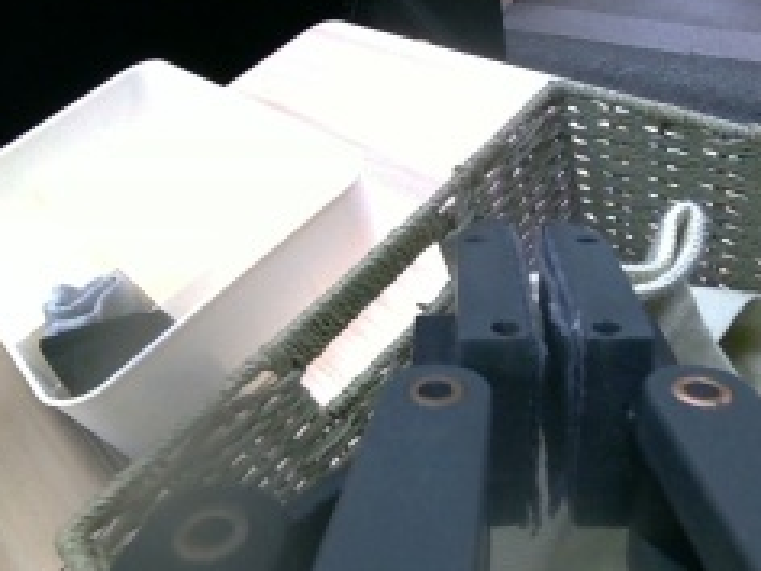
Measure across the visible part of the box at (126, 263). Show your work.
Actual span ≈ 20.1 cm
Endpoints: (6, 344), (319, 135)
Apparent span = √((319 - 6)² + (344 - 135)²) = 376 px
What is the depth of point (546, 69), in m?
1.774
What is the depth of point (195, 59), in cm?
139.7
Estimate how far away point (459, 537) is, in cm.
5.2
